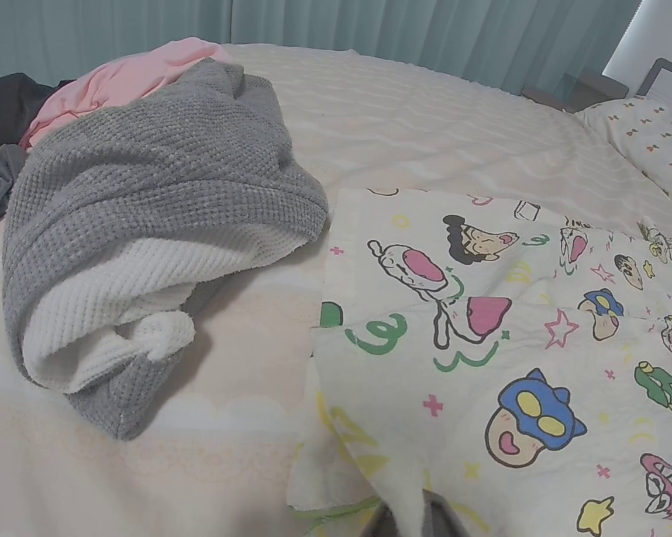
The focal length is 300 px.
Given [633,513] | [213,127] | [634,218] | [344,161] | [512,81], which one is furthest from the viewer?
[512,81]

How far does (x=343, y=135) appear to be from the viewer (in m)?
0.332

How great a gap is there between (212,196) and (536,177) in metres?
0.361

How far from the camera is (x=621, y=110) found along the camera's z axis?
0.755m

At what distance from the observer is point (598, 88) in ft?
3.196

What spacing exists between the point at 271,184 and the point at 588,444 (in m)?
0.190

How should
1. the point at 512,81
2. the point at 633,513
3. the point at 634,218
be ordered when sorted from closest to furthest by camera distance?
the point at 633,513, the point at 634,218, the point at 512,81

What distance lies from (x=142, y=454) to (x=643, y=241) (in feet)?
1.563

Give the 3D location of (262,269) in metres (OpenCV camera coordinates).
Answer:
(-0.041, 0.000, 0.173)

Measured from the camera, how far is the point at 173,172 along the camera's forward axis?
0.398 ft

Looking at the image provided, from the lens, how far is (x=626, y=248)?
23.2 cm

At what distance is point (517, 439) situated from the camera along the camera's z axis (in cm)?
8.9

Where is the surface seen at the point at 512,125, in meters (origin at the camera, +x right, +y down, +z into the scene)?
(0.332, -0.308, 0.533)

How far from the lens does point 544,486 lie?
74 millimetres

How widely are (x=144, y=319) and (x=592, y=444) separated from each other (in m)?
0.195

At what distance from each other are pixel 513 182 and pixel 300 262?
0.259 m

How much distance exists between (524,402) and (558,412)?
1.8 centimetres

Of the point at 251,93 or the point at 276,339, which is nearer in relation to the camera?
the point at 276,339

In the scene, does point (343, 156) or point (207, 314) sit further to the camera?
point (343, 156)

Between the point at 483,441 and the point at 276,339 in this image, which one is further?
the point at 276,339

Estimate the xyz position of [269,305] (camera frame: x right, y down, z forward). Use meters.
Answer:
(-0.034, 0.018, 0.156)

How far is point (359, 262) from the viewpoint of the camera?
0.178 metres

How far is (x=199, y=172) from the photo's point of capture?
126 mm
